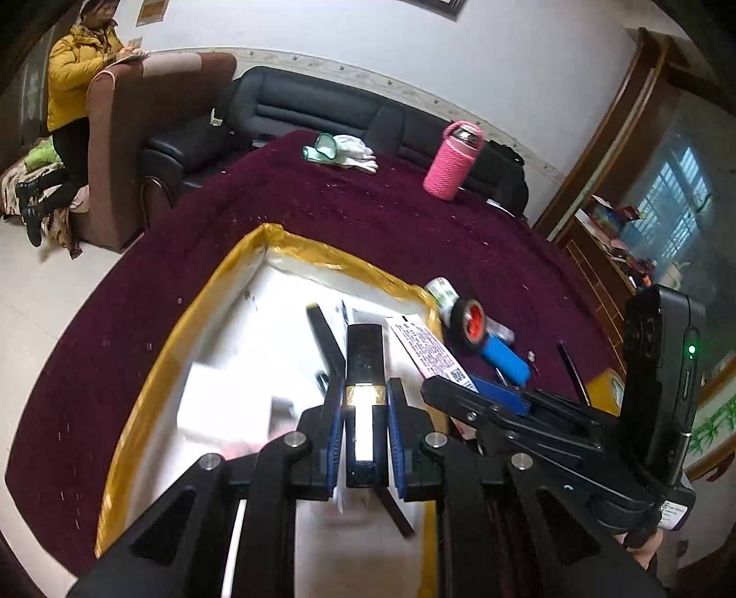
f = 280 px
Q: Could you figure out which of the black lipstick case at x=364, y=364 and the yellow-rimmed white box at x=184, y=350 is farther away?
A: yellow-rimmed white box
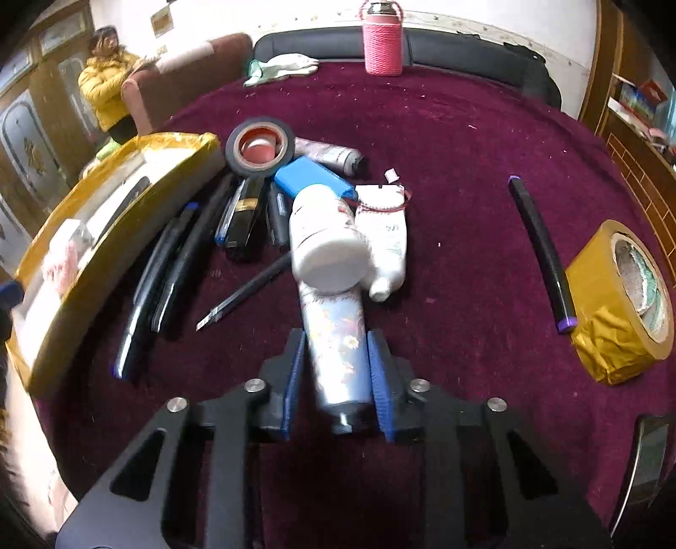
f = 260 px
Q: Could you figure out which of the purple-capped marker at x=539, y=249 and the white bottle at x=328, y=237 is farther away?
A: purple-capped marker
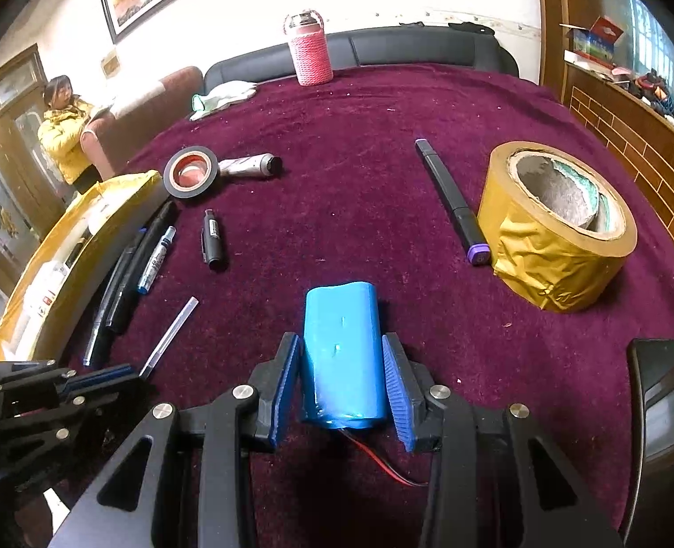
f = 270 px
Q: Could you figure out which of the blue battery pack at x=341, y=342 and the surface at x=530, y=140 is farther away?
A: surface at x=530, y=140
